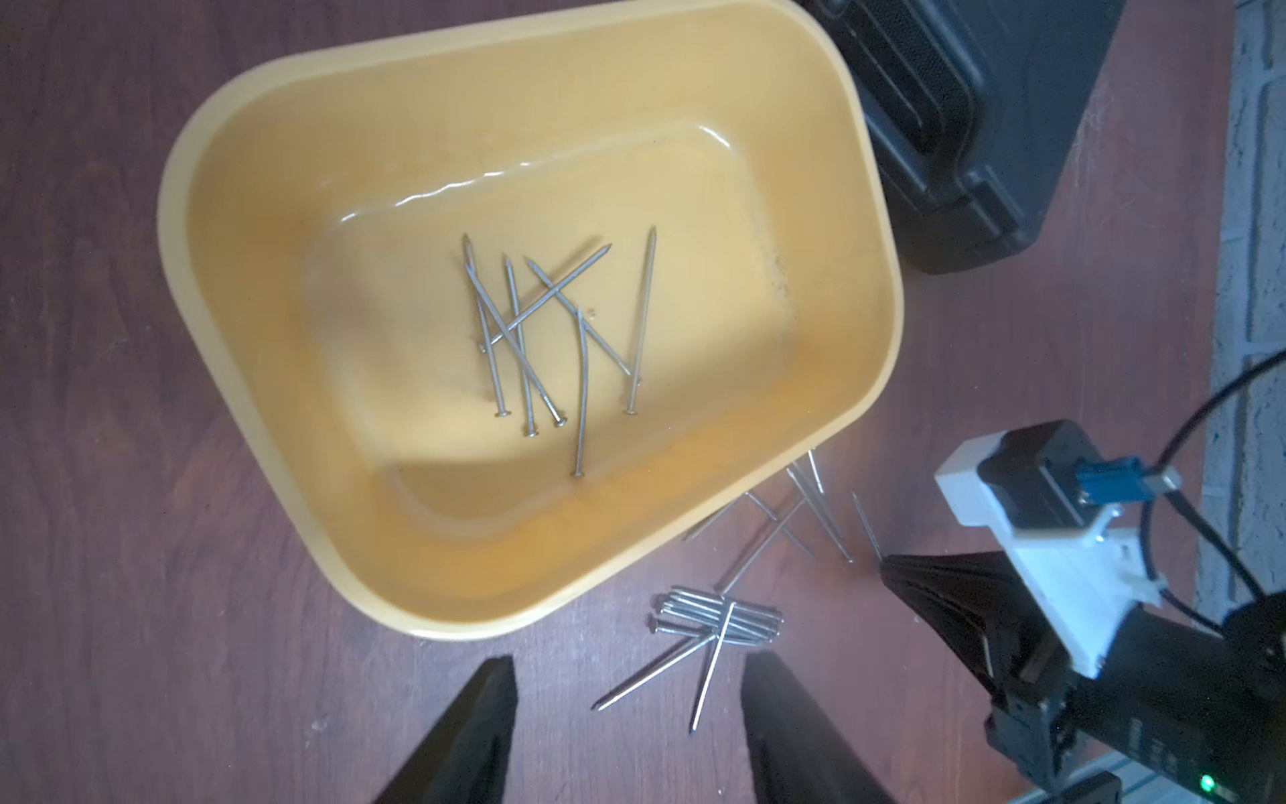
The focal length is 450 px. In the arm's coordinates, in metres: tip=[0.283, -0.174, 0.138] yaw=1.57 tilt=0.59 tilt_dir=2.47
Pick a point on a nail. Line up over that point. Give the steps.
Nail: pixel (654, 227)
Spot straight below the gripper: (556, 560)
Error right in the image ≈ 0.060 m
Error up in the image ≈ 0.134 m
Image right, in the arm's axes = (cos(yaw), sin(yaw)) = (cos(1.57), sin(1.57)) = (0.001, 1.000)
Image up, in the arm's axes = (-sin(yaw), cos(yaw)) = (-1.000, 0.001)
Move = error right * image right + error up * image up = 0.060 * (0.001, 1.000) + 0.134 * (-1.000, 0.001) = (-0.134, 0.060) m
Goal = tip + move = (0.283, -0.174) + (-0.134, 0.060) = (0.149, -0.114) m
Length of the move = sqrt((-0.134)^2 + 0.060^2) = 0.147 m
Lined up before moving (within 0.02 m)? 0.147 >= 0.02, so no
